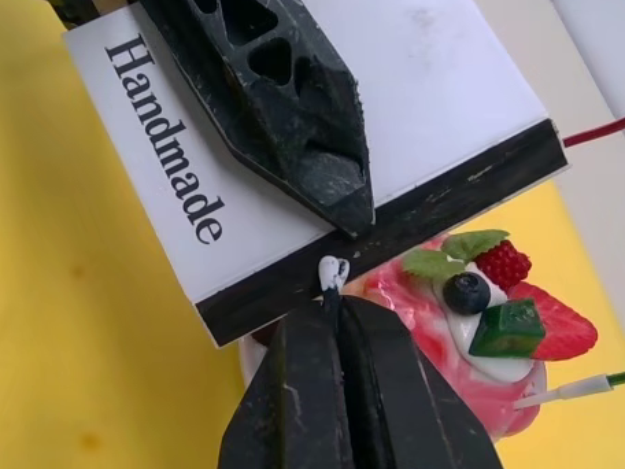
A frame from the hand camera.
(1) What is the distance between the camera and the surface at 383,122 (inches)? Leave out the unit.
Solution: 4.5
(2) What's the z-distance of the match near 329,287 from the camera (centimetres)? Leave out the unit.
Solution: 10.5
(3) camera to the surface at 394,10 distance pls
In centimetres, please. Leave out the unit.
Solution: 12.1
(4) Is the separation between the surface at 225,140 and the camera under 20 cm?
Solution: Yes
